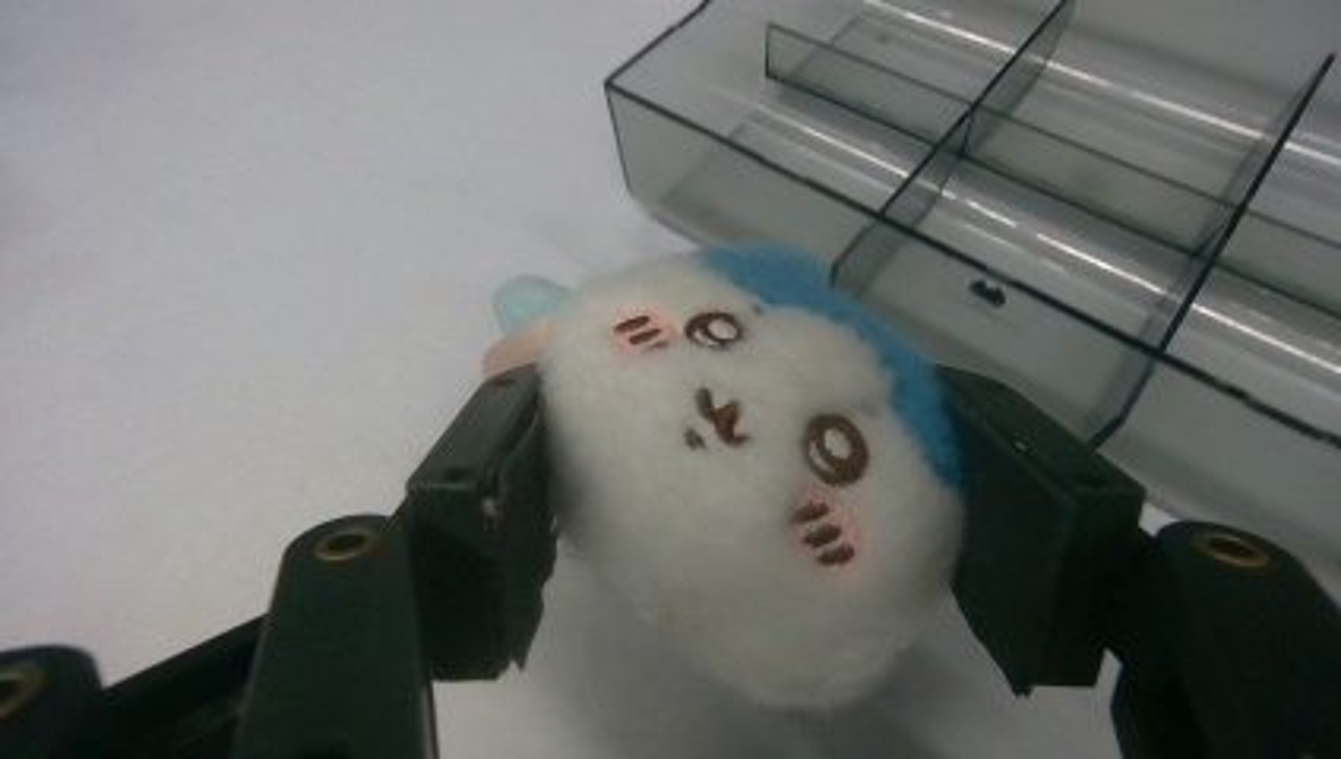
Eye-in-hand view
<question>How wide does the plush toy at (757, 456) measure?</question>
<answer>About 5.4 cm.</answer>
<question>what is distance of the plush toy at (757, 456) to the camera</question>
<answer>About 6.8 cm.</answer>
